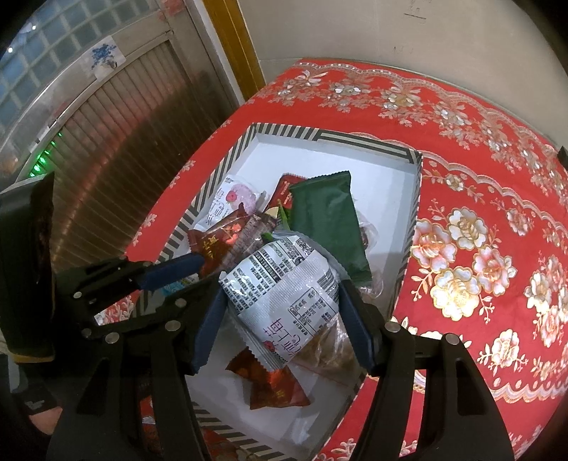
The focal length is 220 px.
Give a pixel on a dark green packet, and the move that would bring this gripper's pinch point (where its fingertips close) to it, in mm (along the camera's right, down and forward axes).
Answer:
(329,220), offset (33, -45, 24)

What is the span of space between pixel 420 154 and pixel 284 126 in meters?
0.169

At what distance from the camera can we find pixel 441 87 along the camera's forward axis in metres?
0.305

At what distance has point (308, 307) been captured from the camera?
104 millimetres

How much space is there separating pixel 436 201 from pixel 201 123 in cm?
58.6

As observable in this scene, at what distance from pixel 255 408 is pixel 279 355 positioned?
0.100m

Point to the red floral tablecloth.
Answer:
(479, 212)

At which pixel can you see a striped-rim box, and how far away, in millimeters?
(369, 140), 217 millimeters

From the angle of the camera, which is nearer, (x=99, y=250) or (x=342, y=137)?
(x=342, y=137)

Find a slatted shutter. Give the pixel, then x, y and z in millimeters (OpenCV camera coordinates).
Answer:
[124, 124], at (-343, -236, 344)

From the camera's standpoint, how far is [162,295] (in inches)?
8.61

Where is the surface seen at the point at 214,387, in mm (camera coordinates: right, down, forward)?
(-65, 151, 167)

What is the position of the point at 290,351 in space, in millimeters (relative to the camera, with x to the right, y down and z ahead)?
(4, 61, 100)

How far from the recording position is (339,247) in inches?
5.67

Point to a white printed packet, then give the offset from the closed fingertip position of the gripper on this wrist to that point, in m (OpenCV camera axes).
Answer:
(284, 283), offset (0.000, -0.011, -0.025)

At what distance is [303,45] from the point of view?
1.428ft

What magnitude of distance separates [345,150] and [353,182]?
44 mm

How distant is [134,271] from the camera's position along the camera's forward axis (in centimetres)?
12.9

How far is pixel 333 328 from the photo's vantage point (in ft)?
0.463

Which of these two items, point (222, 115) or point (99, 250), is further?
point (222, 115)

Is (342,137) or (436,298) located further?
(342,137)

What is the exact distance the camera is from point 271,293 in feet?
0.337
